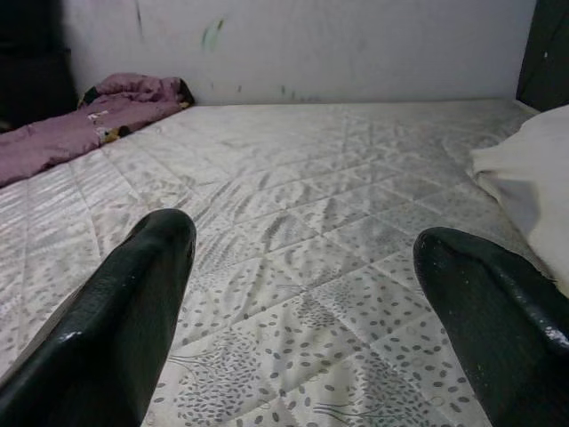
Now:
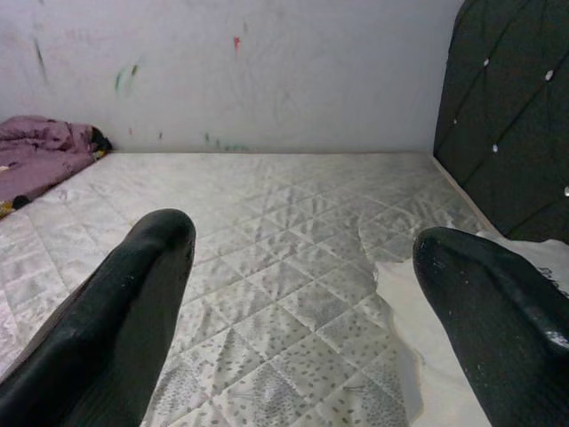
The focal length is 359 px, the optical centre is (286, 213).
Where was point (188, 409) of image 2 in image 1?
[302, 240]
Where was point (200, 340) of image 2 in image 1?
[303, 204]
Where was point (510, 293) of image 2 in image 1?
on the gripper
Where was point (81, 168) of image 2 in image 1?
[170, 114]
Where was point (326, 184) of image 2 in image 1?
[405, 119]
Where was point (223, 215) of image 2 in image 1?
[307, 137]
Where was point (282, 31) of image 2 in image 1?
out of view
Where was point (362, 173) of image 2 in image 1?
[440, 112]
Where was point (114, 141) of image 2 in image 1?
[197, 95]
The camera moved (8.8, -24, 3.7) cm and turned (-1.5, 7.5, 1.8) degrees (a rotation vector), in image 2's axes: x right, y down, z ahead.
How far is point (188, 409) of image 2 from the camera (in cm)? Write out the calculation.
In image 1: (302, 240)
Lens distortion: small
Without the rotation = (302, 240) rotated by (1.5, -7.5, -1.8) degrees = (256, 231)
Parallax in y = 231 − 409 = -178 px
Pixels from centre = 231 − 213 = 18 px
Depth = (focal length × move down − pixels from centre × move ahead) ÷ parallax = (359 × (-24) − 18 × 3.7) ÷ (-178) = (-8616 − 66.6) ÷ (-178) = -8682.6 ÷ (-178) = 48.8 cm
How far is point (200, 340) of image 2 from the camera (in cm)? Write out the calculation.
In image 1: (303, 204)
Lens distortion: small
Without the rotation = (303, 204) rotated by (1.5, -7.5, -1.8) degrees = (255, 195)
Parallax in y = 195 − 340 = -145 px
Pixels from centre = 195 − 213 = -18 px
Depth = (focal length × move down − pixels from centre × move ahead) ÷ parallax = (359 × (-24) − (-18) × 3.7) ÷ (-145) = (-8616 − (-66.6)) ÷ (-145) = -8549.4 ÷ (-145) = 59.0 cm
